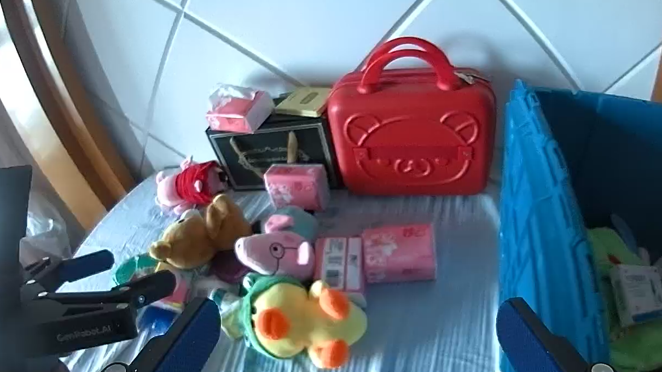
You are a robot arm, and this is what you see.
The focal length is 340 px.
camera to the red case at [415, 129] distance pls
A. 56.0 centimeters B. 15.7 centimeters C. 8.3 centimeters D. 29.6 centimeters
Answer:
A
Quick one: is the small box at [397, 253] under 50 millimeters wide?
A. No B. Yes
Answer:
A
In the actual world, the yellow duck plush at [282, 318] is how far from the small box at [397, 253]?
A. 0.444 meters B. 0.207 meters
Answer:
B
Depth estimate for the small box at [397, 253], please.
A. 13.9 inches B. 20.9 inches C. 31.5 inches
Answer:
B
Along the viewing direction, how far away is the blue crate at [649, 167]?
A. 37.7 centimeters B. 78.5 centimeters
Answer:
A
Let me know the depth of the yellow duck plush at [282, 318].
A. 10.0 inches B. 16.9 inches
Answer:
B
